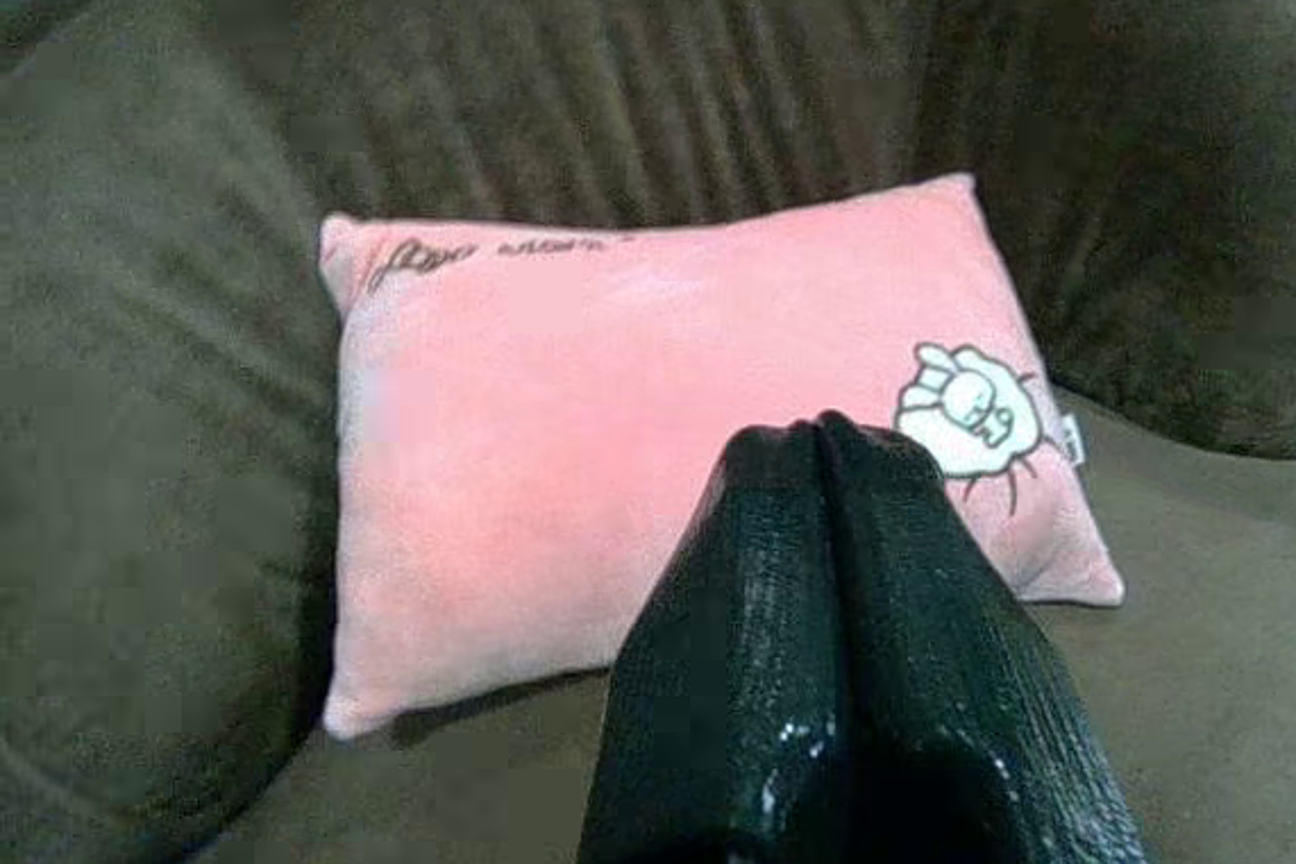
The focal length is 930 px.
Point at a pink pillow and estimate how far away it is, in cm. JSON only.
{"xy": [548, 386], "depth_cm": 47.3}
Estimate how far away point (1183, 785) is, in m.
0.42
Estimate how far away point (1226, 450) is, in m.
0.58
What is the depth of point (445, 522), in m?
0.44
